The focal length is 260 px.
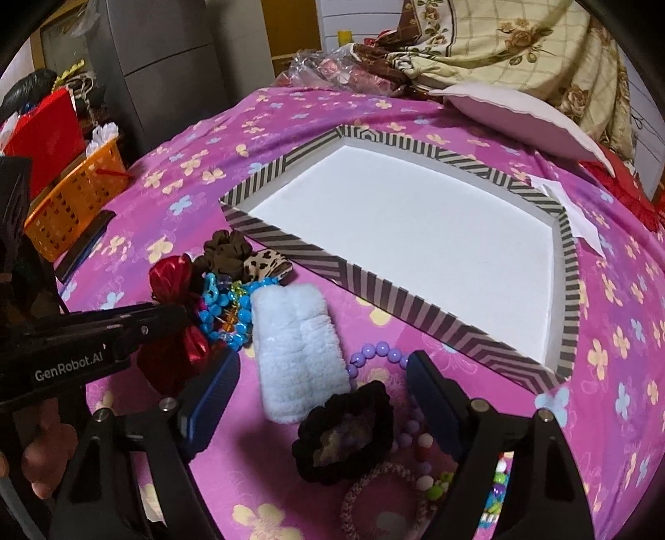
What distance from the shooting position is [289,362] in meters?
0.124

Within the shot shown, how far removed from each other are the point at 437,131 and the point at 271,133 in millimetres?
307

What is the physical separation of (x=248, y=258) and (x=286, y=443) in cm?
15.3

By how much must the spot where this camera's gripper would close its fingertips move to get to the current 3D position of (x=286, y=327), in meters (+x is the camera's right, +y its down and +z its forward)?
(-0.020, -0.013, 0.006)

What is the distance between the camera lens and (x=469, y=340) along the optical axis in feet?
0.451

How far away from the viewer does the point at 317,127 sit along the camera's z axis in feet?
1.235

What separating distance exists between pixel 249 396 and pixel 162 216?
0.944 ft

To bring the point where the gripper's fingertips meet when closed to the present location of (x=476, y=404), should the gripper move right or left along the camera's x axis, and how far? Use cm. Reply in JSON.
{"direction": "right", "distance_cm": 5.2}

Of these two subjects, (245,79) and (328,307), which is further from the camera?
(245,79)

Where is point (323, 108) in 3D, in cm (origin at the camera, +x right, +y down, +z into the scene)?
(0.8, -42.7, 51.0)

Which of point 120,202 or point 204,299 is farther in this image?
point 120,202

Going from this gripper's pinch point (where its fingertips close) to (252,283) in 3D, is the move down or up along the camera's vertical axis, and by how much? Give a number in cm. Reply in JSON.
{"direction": "up", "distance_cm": 3.7}

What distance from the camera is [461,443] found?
0.060 metres

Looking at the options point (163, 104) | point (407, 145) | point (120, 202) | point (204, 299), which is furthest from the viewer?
point (163, 104)

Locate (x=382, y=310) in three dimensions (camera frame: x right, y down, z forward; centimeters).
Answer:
(4.6, 2.0, 18.5)

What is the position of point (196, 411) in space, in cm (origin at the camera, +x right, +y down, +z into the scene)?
(-4.1, 4.2, 6.9)

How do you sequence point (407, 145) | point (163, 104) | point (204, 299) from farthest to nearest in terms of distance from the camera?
point (163, 104), point (407, 145), point (204, 299)

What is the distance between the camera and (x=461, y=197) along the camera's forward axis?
0.254 m

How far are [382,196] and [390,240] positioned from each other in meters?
0.070

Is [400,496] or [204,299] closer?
[400,496]

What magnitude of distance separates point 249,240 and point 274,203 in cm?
6.0

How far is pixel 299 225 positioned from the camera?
248 millimetres

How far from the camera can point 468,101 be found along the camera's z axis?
1.056ft

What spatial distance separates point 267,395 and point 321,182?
0.815ft

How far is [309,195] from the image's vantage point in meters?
0.278

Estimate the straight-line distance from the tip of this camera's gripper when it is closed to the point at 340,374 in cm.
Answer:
1.6

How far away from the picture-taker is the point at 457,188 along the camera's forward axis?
10.41 inches
